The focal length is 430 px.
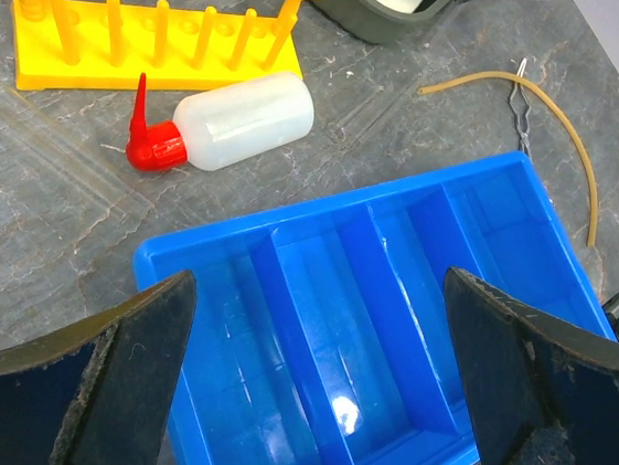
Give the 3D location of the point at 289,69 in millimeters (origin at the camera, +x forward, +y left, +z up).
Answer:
(411, 19, 156)

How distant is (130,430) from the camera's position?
0.101 meters

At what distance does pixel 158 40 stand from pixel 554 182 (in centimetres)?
47.1

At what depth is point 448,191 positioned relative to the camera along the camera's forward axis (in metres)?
0.398

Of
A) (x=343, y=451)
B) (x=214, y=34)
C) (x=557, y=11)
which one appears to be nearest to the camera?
(x=343, y=451)

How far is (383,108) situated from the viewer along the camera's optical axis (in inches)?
18.02

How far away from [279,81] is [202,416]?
0.261 metres

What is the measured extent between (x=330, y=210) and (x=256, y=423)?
16.3 centimetres

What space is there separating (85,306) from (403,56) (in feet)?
1.357

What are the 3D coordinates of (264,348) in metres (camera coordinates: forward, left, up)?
(0.331, 0.034, -0.088)

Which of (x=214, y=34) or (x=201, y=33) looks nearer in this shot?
(x=201, y=33)

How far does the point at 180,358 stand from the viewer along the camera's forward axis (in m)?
0.134

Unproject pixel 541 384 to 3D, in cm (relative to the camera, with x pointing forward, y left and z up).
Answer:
(8.2, -4.5, -2.9)

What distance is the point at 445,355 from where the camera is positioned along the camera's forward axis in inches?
15.25

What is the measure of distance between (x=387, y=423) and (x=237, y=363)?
13.1 centimetres

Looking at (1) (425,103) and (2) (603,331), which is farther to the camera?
(1) (425,103)

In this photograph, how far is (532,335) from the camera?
3.42 inches

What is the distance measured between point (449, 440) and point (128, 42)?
397 millimetres

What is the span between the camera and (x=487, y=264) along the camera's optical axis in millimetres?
439

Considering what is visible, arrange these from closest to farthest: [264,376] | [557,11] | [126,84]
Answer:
1. [264,376]
2. [126,84]
3. [557,11]

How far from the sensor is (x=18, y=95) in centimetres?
32.9

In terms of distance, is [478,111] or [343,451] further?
[478,111]

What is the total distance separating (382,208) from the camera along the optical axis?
1.177ft
